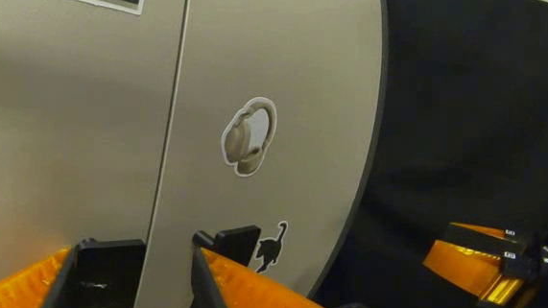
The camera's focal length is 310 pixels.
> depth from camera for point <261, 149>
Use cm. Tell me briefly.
Depth: 20.0 centimetres.
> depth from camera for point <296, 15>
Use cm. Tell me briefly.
Depth: 19.7 centimetres.
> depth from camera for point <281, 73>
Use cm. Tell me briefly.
Depth: 19.7 centimetres.
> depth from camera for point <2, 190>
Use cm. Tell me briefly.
Depth: 8.8 centimetres.
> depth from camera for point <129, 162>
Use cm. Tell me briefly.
Depth: 13.2 centimetres.
